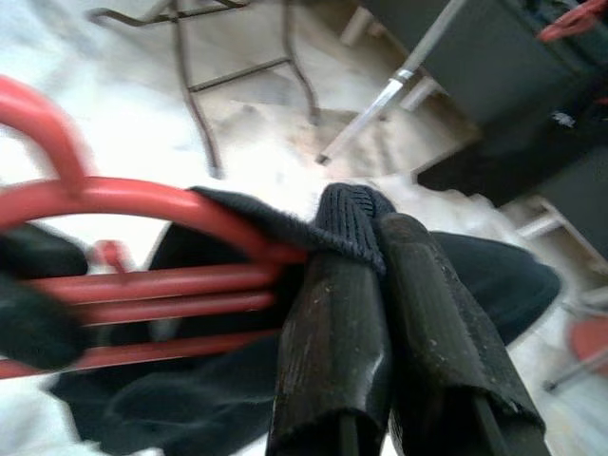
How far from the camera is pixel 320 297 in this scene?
0.197 feet

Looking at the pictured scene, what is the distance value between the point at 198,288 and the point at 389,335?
5.5cm

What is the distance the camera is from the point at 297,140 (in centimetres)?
112.0

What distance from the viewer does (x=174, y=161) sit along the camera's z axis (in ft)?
3.019

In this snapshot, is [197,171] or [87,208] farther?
[197,171]

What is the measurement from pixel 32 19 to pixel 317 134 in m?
0.769

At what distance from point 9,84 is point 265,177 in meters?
0.956

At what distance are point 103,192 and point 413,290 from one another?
6.6cm

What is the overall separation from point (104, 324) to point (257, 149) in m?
0.962

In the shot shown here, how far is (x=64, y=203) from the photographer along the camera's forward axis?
3.18 inches

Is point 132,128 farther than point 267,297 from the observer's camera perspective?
Yes

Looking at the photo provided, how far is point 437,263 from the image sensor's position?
0.067m

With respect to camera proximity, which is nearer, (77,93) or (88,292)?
(88,292)

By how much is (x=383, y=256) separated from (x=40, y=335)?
0.086 meters

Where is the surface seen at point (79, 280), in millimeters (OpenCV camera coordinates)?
(-59, 16, 100)

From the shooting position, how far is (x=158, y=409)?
12.5 centimetres

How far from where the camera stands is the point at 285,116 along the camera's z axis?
3.719 feet

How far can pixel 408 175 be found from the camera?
129.1 centimetres

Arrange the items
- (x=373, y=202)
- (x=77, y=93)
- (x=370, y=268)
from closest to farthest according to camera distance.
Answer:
(x=370, y=268) → (x=373, y=202) → (x=77, y=93)

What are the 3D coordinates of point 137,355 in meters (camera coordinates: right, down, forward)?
(-0.050, 0.041, 0.115)

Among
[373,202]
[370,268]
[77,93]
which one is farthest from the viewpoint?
[77,93]

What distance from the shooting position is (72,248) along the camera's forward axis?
4.45 inches

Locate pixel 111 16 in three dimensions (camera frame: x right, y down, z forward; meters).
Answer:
(-0.509, -0.543, 1.004)
